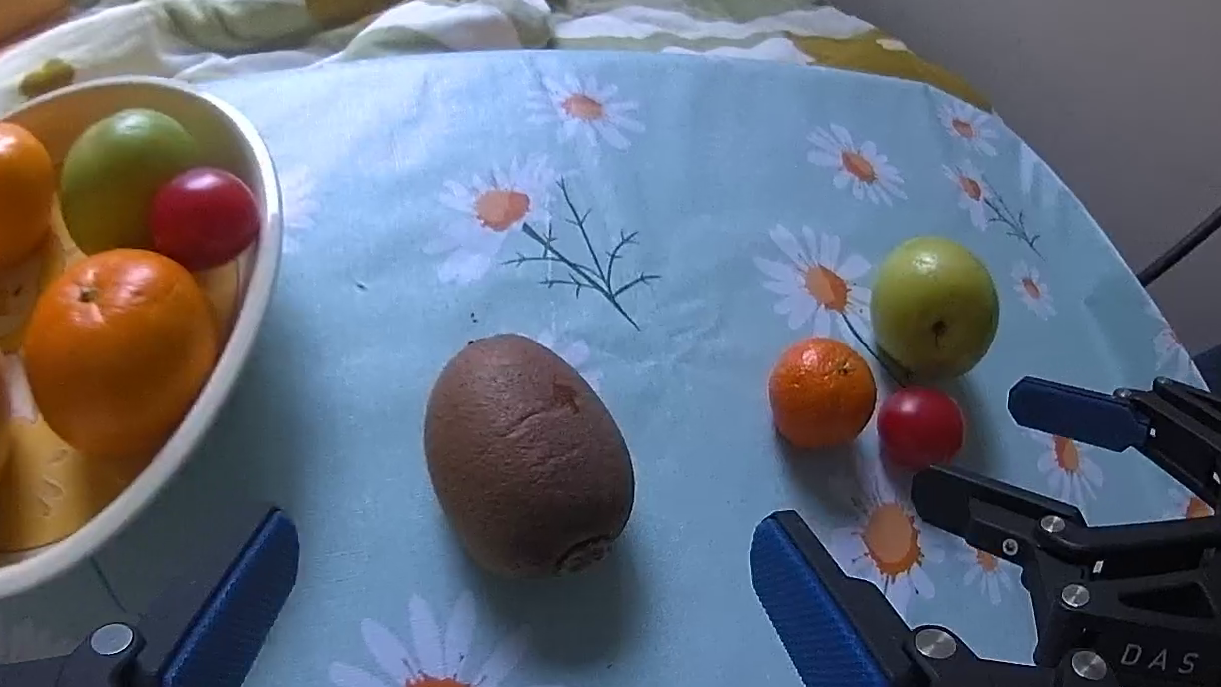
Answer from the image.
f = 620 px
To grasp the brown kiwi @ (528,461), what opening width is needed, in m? 0.046 m.
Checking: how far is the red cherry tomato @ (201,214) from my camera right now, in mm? 149 mm.
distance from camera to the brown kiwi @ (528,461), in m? 0.137 m.
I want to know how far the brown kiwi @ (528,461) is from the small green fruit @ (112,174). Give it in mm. 147 mm.
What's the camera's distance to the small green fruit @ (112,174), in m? 0.148 m.
